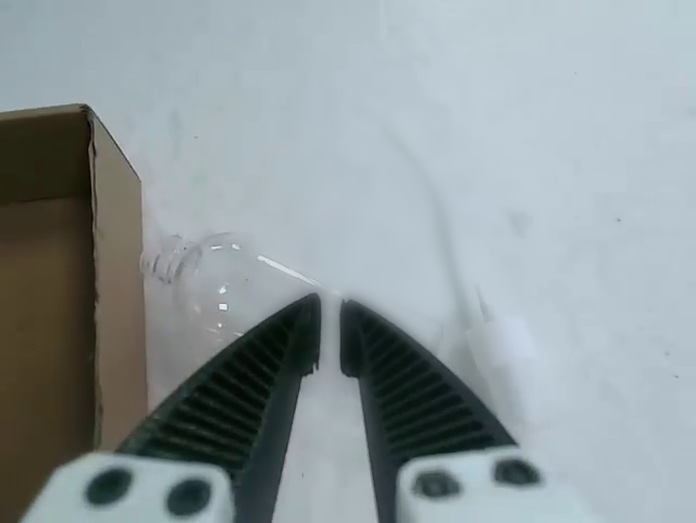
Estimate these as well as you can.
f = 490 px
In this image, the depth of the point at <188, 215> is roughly 22 cm.
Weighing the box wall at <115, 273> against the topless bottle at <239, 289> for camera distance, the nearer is the box wall.
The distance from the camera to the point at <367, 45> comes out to 26 cm.
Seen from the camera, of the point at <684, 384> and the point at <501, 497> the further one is the point at <684, 384>.
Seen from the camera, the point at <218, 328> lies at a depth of 20 cm.
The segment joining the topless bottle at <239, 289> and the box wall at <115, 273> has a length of 5 cm.
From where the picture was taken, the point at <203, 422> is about 9 cm away.
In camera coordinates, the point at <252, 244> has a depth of 22 cm.
